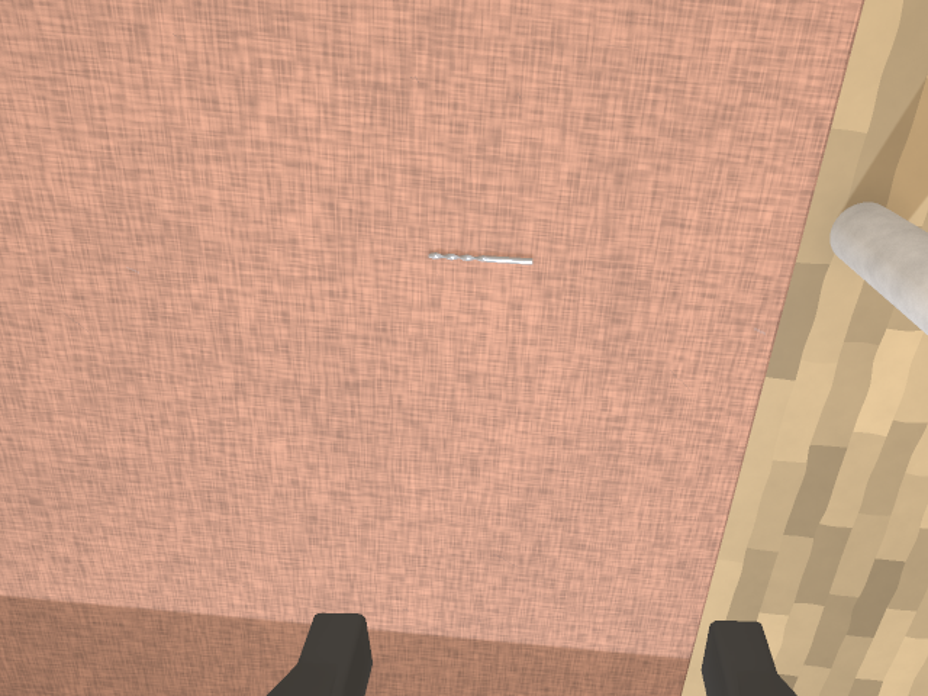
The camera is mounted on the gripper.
Q1. Please give the horizontal and the vertical move that line up the jaws with the spot at pixel (109, 99).
(a) left 8.3 inches and up 2.1 inches
(b) left 8.3 inches and down 2.1 inches
(c) right 8.3 inches and up 2.1 inches
(d) right 8.3 inches and down 2.1 inches
A1. (a) left 8.3 inches and up 2.1 inches

Q2. What planar nudge makes the fingers point straight at the spot at pixel (274, 116)?
(a) right 5.1 inches and up 1.8 inches
(b) right 5.1 inches and down 1.8 inches
(c) left 5.1 inches and down 1.8 inches
(d) left 5.1 inches and up 1.8 inches
A2. (d) left 5.1 inches and up 1.8 inches

Q3. Does the drill bit lie on the left-hand or right-hand side of the gripper?
(a) right
(b) left
A3. (b) left

Q4. Distance of the spot at pixel (147, 495) from the gripper fingertips?
(a) 1.5 inches
(b) 15.6 inches
(c) 3.3 inches
(d) 7.2 inches
A4. (b) 15.6 inches

Q5. How far ahead of the fingertips is the spot at pixel (109, 99), measured along the gripper's pointing direction?
(a) 5.1 inches
(b) 10.4 inches
A5. (b) 10.4 inches

